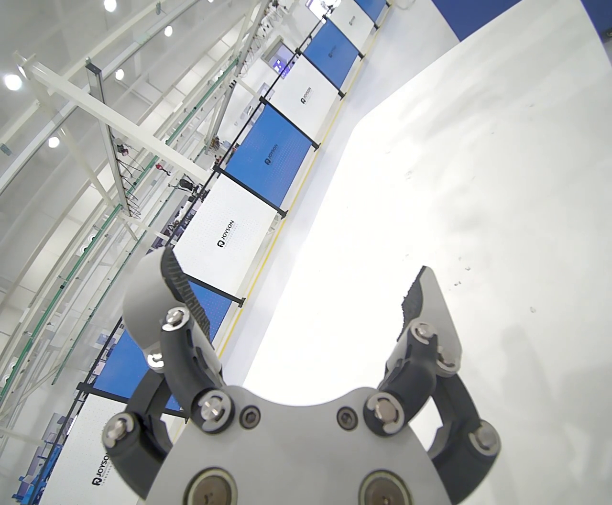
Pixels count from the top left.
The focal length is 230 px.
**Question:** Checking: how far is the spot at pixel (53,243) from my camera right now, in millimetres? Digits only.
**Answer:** 4176

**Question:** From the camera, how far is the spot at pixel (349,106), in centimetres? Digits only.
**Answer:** 349.9

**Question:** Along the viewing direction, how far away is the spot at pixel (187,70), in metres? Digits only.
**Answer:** 4.604

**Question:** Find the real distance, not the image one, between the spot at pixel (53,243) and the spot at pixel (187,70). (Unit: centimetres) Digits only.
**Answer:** 445.2

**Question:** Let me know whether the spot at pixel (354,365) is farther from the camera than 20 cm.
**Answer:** Yes

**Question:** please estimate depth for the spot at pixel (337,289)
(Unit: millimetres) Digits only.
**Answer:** 437

